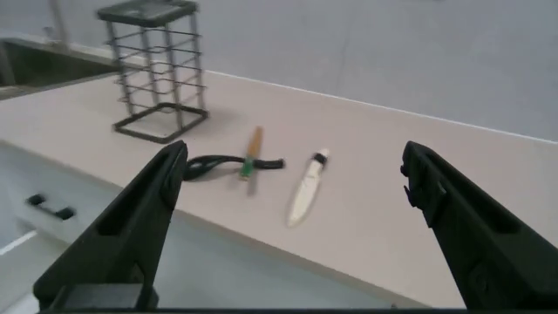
The camera sees the surface at (453, 69) at a depth of 62.7 cm.
As the crow flies, the surface at (497, 176) to the surface at (554, 182) is 10.0 cm.
The distance from the camera to the surface at (497, 176) is 48.5 cm.
From the lens, the surface at (170, 296) is about 50.1 cm away.
When the surface at (295, 64) and the surface at (554, 182) are compared by distance to the camera, the closer is the surface at (554, 182).
Measured from the camera, the surface at (276, 167) is 45.6 cm away.
From where the picture was taken, the surface at (356, 72) is about 70.7 cm away.
The surface at (356, 72) lies at a distance from the surface at (276, 167) of about 39.2 cm.
